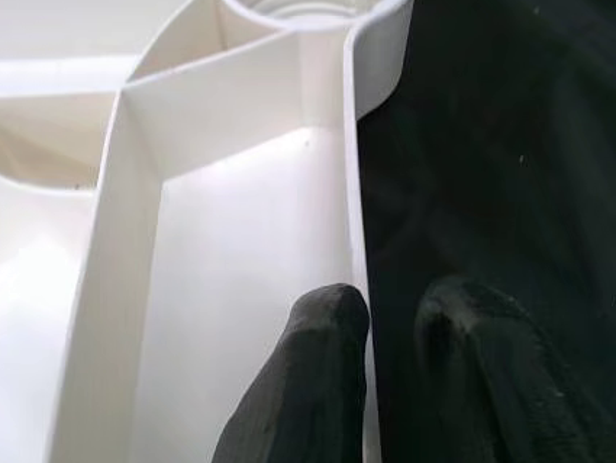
**Order the point at (435, 359) and the point at (558, 388) by distance to the camera: which is closest? Answer in a sentence.**
Checking the point at (435, 359) against the point at (558, 388), the one with less depth is the point at (558, 388).

**i need the depth for the point at (150, 260)
Give it in cm. Answer in a sentence.**
The range from the camera to the point at (150, 260) is 16.6cm.

**What's the range from the camera to the point at (458, 195)? Give it in cm. Answer in a sentence.**
Along the camera's viewing axis, the point at (458, 195) is 15.7cm out.

**What's the z-distance of the point at (315, 118) from the camera? Give it in cm. Answer in a sentence.**
In camera coordinates, the point at (315, 118) has a depth of 16.4cm.

**Camera distance of the point at (252, 68)? Give it in cm. Answer in a sentence.**
The scene depth at the point at (252, 68) is 16.2cm.

**Please compute the straight-line distance between the point at (558, 388) and the point at (458, 195). Give it in cm. Answer in a sentence.**
The distance from the point at (558, 388) to the point at (458, 195) is 10.1cm.

**Could you estimate how far the point at (473, 201) is from the camera? Give it in cm. Answer in a sentence.**
The distance from the camera to the point at (473, 201) is 15.5cm.

